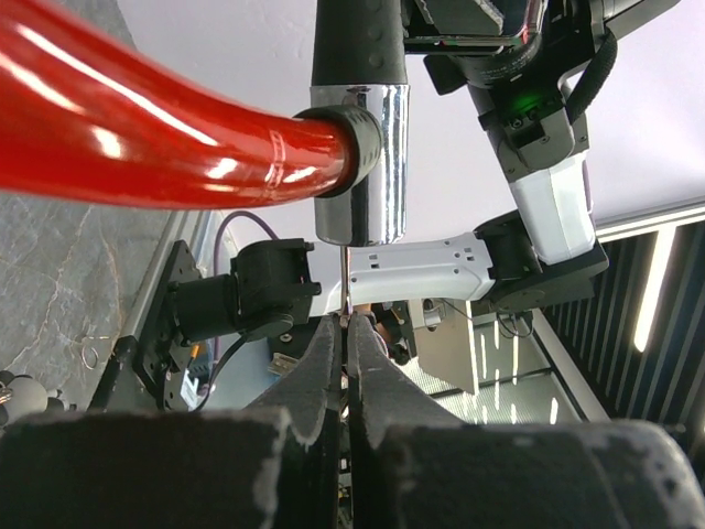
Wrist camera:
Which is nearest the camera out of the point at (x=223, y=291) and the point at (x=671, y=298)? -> The point at (x=223, y=291) is nearer.
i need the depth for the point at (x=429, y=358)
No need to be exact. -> About 1.2 m from the camera.
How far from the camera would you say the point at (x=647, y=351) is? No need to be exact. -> About 3.2 m from the camera.
